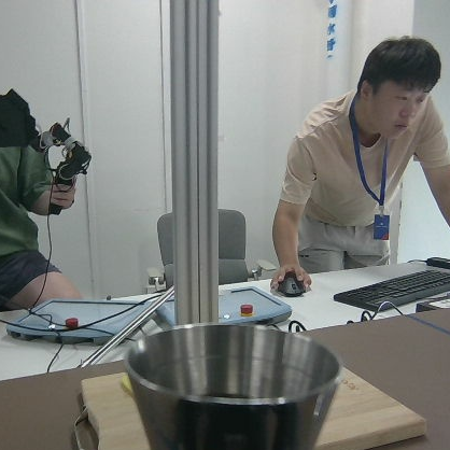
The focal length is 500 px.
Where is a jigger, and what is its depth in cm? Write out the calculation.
Position in the image: (234, 436)
Edge pixels: (142, 420), (323, 420)
Size in pixels = 323 − 142 = 181 px
Real size ≈ 7.1 cm
Distance from the camera = focal length × real size / size in pixels = 500 × 7.1 / 181 = 19.6 cm
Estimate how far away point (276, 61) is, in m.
2.764
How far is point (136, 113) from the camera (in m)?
2.566
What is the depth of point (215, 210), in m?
0.715
